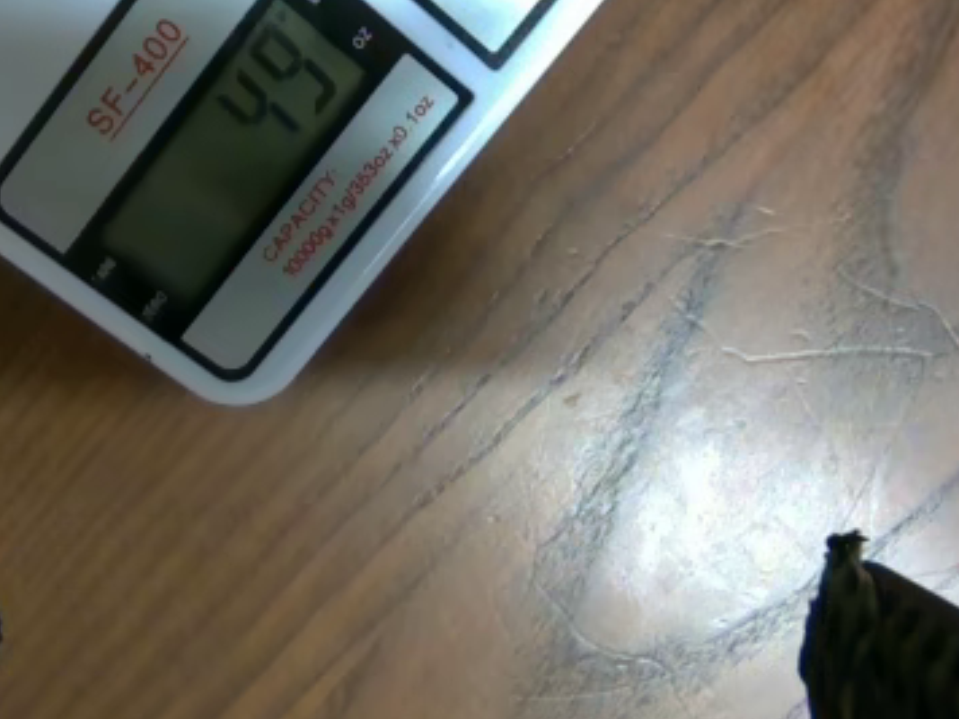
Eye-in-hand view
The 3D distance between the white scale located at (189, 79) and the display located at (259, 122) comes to 0.014 meters.
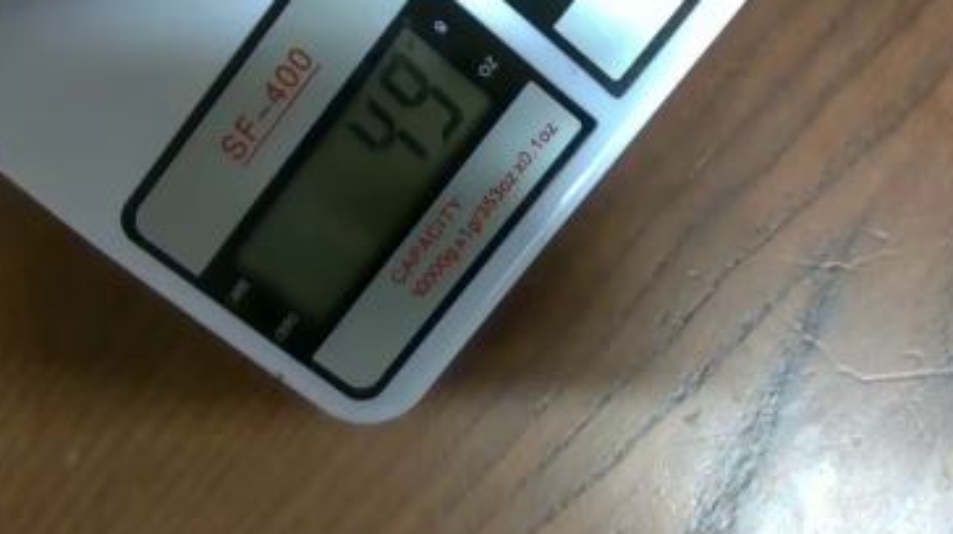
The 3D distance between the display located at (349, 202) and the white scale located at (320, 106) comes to 0.017 meters.
